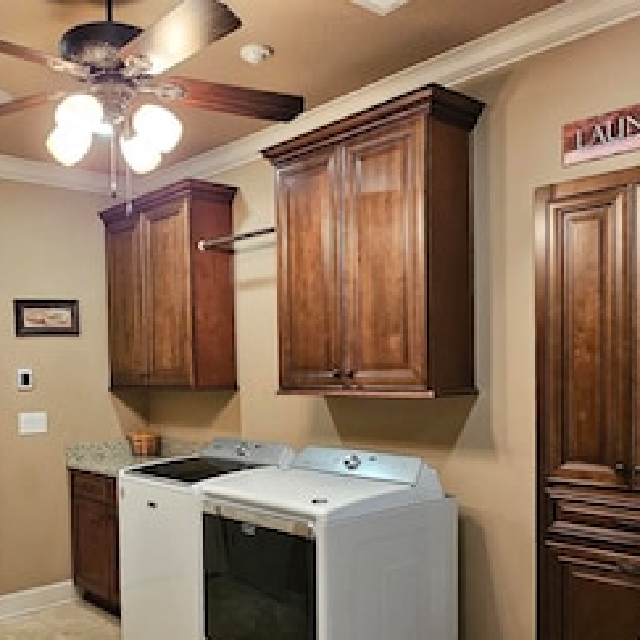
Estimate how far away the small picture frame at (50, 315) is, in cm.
419.9
